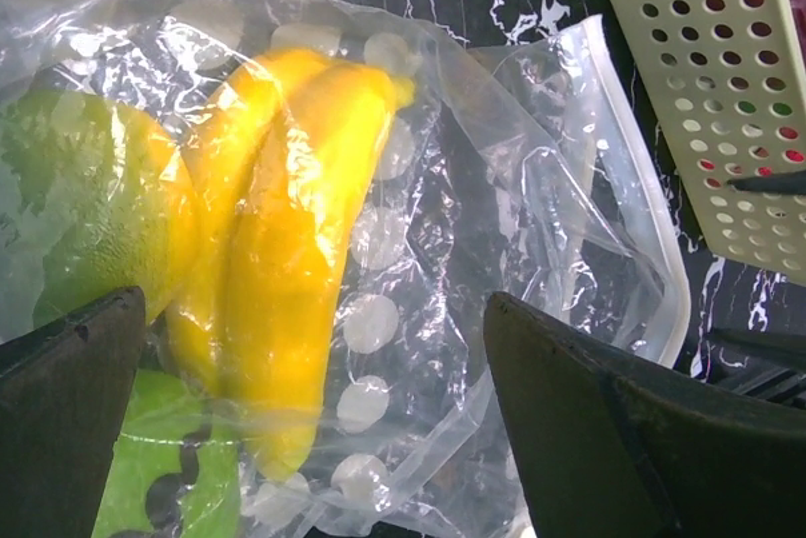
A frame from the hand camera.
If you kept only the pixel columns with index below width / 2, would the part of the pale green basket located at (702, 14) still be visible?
no

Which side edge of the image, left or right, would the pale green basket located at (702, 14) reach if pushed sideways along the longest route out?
left

